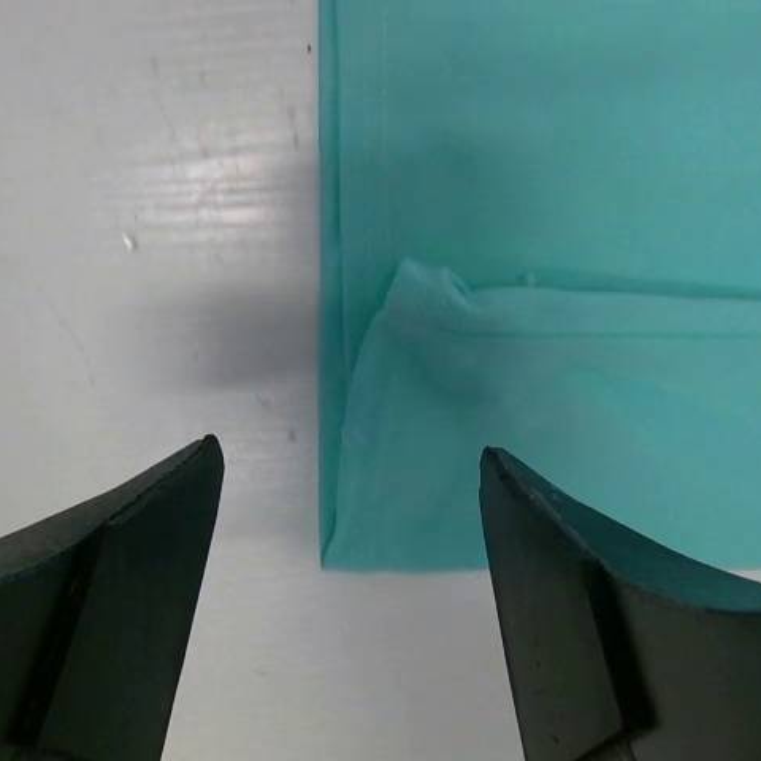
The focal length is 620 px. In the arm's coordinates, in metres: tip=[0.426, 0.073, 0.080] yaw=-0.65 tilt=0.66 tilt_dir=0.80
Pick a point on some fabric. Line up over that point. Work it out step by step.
Fabric: pixel (666, 162)
Going straight down, the gripper lands at: (341, 396)
Error right in the picture ≈ 0.106 m
Error up in the picture ≈ 0.077 m
Picture right, in the arm's axes = (cos(yaw), sin(yaw)) = (cos(-0.65), sin(-0.65)) = (0.796, -0.605)
Picture up, in the arm's axes = (-sin(yaw), cos(yaw)) = (0.605, 0.796)
Move = error right × picture right + error up × picture up = 0.106 × (0.796, -0.605) + 0.077 × (0.605, 0.796) = (0.131, -0.003) m
New position = tip + move = (0.426, 0.073) + (0.131, -0.003) = (0.557, 0.070) m
Distance to move = √(0.131² + (-0.003)²) = 0.131 m
Lined up to begin with (within 0.02 m)? 0.131 ≥ 0.02, so no
